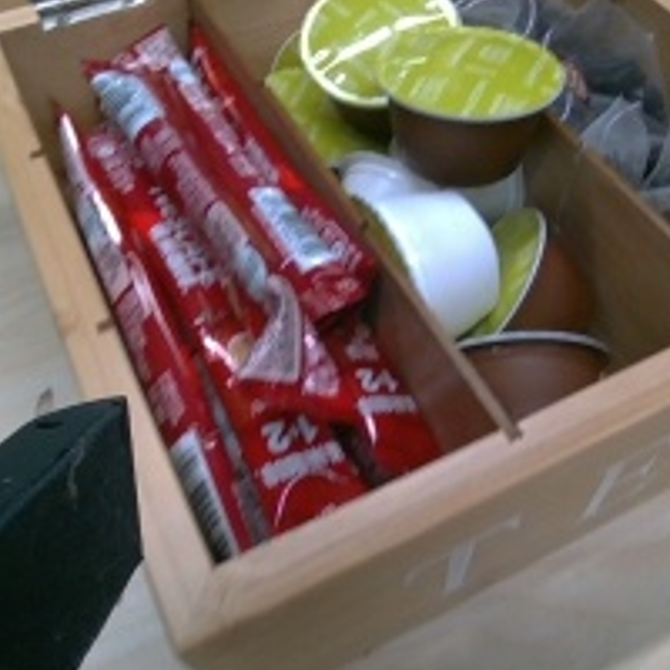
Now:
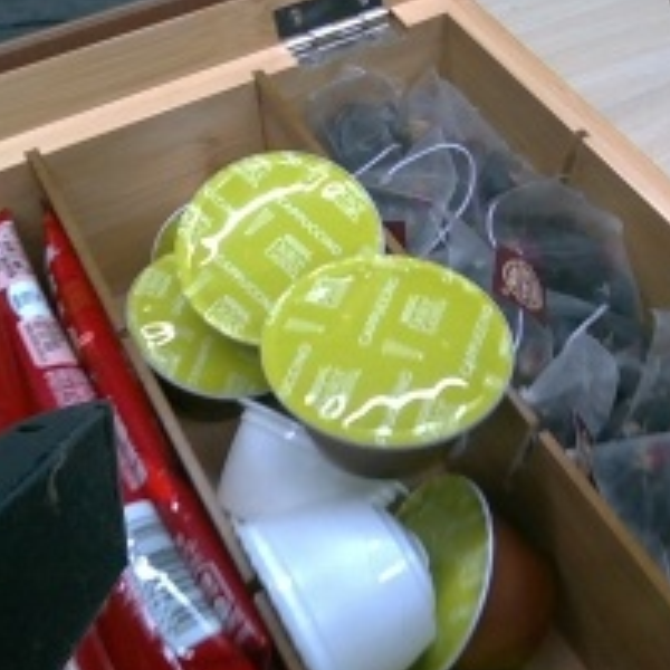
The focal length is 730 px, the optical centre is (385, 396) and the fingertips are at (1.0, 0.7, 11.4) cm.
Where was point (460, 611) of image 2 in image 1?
[517, 281]
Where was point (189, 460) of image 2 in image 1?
[314, 155]
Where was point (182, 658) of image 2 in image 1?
[311, 271]
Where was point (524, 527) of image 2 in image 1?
[570, 254]
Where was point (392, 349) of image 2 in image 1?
[472, 69]
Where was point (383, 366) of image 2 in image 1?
[466, 77]
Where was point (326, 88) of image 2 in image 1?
out of view
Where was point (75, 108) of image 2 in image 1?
out of view
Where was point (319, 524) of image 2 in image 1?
[423, 199]
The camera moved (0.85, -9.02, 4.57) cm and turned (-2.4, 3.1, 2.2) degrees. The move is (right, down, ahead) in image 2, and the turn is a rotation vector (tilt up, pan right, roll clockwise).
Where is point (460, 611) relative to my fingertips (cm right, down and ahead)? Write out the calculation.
Match in image 1: (517, 281)
Lens distortion: small
Without the rotation = (517, 281) rotated by (2.4, -3.1, -2.2) degrees = (472, 246)
Disparity in y = 246 - 611 = -365 px
Pixels from centre = 246 - 396 = -150 px
Depth = (focal length × move down - pixels from centre × move ahead) / disparity = (730 × (-9.02) - (-150) × 4.57) / (-365) = (-6584.6 - (-685.5)) / (-365) = -5899.1 / (-365) = 16.2 cm
Right of the camera = (x - centre x) × depth / focal length = (460 - 385) × 16.2 / 730 = 1.7 cm
Down from the camera = (y - centre y) × depth / focal length = (611 - 396) × 16.2 / 730 = 4.8 cm
Offset = (right, down, depth) - fingertips = (1.7, 4.8, 16.2) - (1.0, 0.7, 11.4) = (0.7, 4.1, 4.8) cm
Would the fingertips close on that exact spot? no
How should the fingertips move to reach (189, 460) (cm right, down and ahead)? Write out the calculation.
Match in image 1: (314, 155)
Lens distortion: small
Without the rotation = (314, 155) rotated by (2.4, -3.1, -2.2) degrees = (262, 122)
Disparity in y = 122 - 460 = -338 px
Pixels from centre = 122 - 396 = -274 px
Depth = (focal length × move down - pixels from centre × move ahead) / disparity = (730 × (-9.02) - (-274) × 4.57) / (-338) = (-6584.6 - (-1252.18)) / (-338) = -5332.42 / (-338) = 15.8 cm
Right of the camera = (x - centre x) × depth / focal length = (189 - 385) × 15.8 / 730 = -4.2 cm
Down from the camera = (y - centre y) × depth / focal length = (460 - 396) × 15.8 / 730 = 1.4 cm
Offset = (right, down, depth) - fingertips = (-4.2, 1.4, 15.8) - (1.0, 0.7, 11.4) = (-5.2, 0.7, 4.4) cm
Would the fingertips close on that exact spot? no
